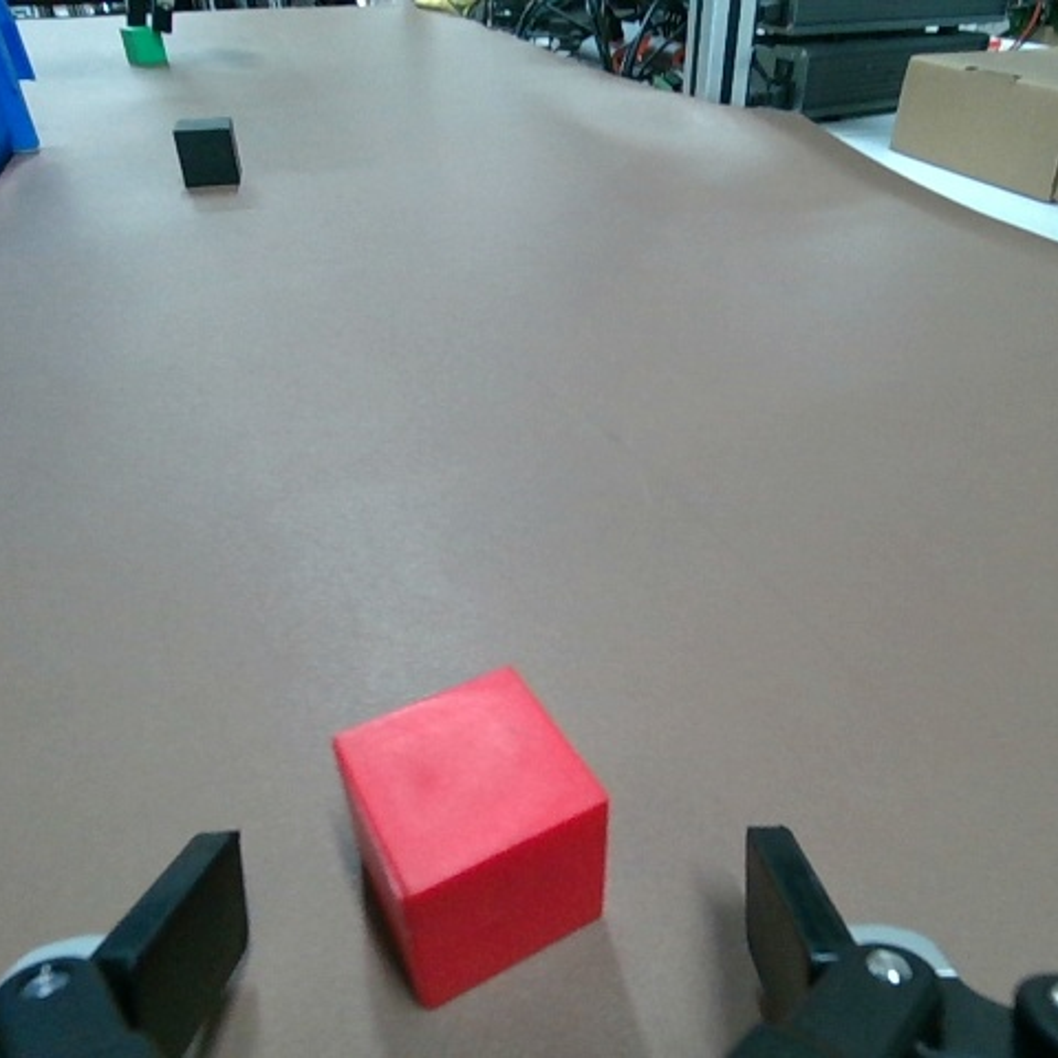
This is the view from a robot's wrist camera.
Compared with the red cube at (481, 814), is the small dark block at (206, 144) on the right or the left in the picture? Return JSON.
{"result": "left"}
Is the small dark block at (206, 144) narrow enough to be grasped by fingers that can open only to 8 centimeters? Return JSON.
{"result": true}
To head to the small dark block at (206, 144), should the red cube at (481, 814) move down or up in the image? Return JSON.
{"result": "up"}
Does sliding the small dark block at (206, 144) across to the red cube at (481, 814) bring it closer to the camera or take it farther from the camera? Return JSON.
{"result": "closer"}
